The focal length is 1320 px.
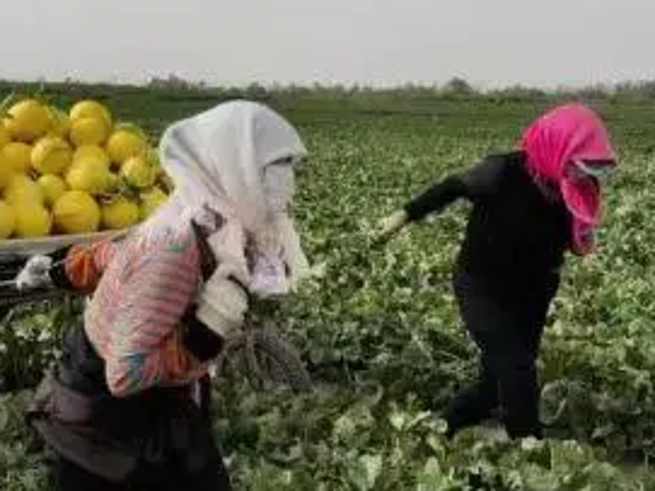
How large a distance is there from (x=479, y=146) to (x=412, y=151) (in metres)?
4.35

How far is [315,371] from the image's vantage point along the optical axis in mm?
7456

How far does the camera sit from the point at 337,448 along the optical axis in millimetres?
5135

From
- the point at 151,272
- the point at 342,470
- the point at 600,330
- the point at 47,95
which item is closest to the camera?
the point at 151,272

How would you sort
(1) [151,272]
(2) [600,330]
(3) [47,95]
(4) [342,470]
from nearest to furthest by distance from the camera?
(1) [151,272], (4) [342,470], (3) [47,95], (2) [600,330]

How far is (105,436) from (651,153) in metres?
29.7

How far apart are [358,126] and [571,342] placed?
39.3 metres

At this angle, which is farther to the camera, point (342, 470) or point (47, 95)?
point (47, 95)

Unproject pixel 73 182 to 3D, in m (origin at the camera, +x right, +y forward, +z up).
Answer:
(-0.98, 5.01, 0.24)

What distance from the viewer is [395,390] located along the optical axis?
22.2 ft

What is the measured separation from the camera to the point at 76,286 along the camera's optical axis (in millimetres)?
3553

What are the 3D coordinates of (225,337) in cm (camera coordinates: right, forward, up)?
(-24, 305, -21)

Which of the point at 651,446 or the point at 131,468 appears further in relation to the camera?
the point at 651,446

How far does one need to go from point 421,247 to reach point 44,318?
5.25 m

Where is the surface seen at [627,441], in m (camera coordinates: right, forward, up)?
(1.36, 6.19, -0.89)

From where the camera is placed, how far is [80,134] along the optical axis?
17.6ft

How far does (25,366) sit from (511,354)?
8.37 feet

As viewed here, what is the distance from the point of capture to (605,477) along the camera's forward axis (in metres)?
4.54

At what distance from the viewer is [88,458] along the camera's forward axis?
3228mm

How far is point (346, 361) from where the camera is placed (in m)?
7.44

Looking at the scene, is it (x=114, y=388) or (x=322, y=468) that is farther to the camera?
(x=322, y=468)

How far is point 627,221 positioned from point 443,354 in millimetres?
7457

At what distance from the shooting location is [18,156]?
5.10 meters
